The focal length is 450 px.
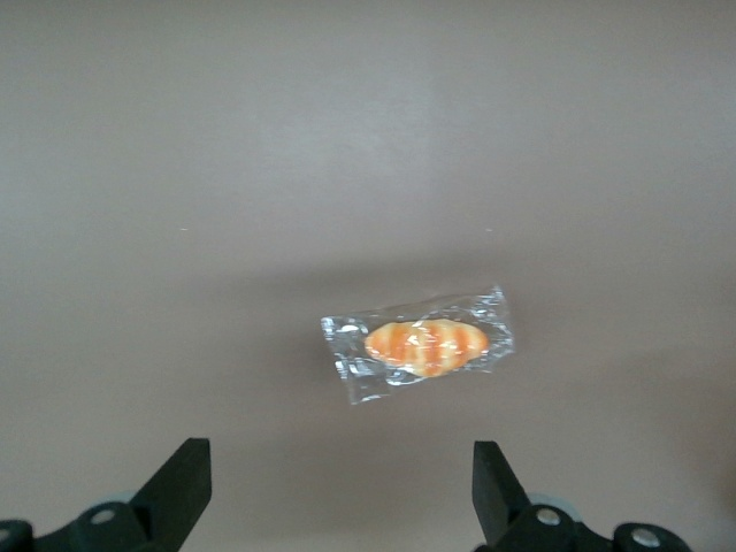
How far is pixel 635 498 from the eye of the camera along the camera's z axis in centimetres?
55.2

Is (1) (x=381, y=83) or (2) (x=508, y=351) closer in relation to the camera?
(1) (x=381, y=83)

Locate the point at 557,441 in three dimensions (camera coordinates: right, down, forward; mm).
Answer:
(224, 191, 534)

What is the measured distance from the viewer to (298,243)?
0.48 metres

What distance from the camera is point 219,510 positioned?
54.2cm

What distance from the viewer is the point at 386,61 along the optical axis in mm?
450

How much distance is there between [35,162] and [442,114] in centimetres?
42.7

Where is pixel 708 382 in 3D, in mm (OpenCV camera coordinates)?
(399, 118, 524)

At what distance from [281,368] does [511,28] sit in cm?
43.5

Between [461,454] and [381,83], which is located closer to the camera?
[381,83]

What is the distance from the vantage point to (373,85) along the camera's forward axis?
45.5 centimetres

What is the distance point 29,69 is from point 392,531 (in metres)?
0.65

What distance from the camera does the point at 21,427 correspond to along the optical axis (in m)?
0.52

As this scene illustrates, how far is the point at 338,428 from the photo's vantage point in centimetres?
52.5

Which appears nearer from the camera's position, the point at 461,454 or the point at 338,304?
the point at 338,304

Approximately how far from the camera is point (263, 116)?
18.05 inches

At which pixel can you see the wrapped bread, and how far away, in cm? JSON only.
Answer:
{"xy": [422, 345], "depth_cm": 47.1}

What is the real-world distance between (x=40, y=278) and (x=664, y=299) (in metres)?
0.70
